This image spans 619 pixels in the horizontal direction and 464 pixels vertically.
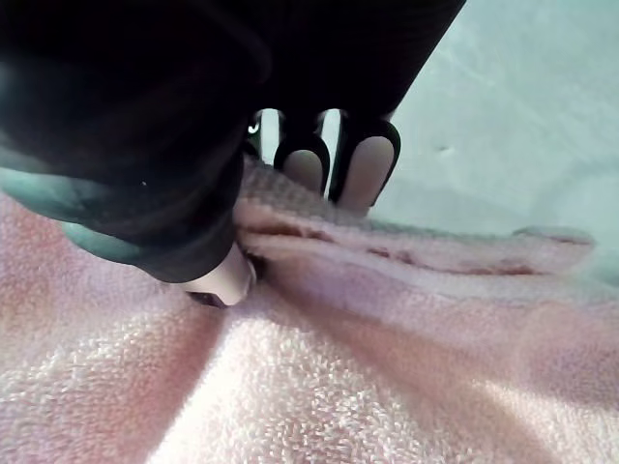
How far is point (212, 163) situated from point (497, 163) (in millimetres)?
170

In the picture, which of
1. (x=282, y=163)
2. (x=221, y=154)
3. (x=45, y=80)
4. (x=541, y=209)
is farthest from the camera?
(x=541, y=209)

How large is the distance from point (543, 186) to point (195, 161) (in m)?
0.193

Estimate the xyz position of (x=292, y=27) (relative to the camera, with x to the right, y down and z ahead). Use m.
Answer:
(-0.002, -0.047, 0.064)

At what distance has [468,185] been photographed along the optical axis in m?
0.164

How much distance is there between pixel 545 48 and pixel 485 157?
0.265ft

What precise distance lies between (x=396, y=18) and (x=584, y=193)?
0.176 m

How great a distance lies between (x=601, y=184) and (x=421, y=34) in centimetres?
17.6

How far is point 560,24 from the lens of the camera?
0.575 ft

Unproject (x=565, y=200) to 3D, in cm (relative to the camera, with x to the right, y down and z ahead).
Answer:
(15.0, -2.3, 16.5)

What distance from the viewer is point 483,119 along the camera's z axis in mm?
169

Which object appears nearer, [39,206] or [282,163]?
[39,206]

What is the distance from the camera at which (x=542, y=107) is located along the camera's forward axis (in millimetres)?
171

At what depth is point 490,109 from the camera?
170 millimetres

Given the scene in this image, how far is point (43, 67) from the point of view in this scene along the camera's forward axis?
0.120 feet

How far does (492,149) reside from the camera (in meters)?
0.168

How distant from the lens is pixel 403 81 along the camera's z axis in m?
0.080

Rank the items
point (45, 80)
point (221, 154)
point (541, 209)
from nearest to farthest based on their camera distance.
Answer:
point (45, 80) → point (221, 154) → point (541, 209)

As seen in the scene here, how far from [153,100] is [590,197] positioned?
225 mm

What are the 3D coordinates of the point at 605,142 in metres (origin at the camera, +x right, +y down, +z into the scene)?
(0.181, -0.059, 0.170)

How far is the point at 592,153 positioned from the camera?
0.556ft

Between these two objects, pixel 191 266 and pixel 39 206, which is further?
pixel 191 266

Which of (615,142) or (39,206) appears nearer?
(39,206)
